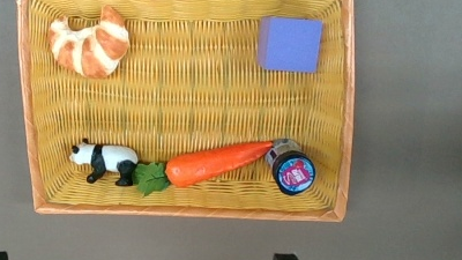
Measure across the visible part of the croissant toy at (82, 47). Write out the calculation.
True size ≈ 9.6 cm
Endpoints: (54, 55), (127, 35)
Apparent size = √((127 − 54)² + (55 − 35)²) = 76 px
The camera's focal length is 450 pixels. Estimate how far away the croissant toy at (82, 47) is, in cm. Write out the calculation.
Depth = focal length × true size ÷ apparent size = 450 × 9.6 ÷ 76 = 56.8 cm
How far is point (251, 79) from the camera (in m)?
0.589
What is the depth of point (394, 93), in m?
0.586
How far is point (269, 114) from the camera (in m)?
0.595
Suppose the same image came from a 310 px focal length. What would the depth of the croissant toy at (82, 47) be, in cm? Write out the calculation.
Depth = focal length × true size ÷ apparent size = 310 × 9.6 ÷ 76 = 39.2 cm
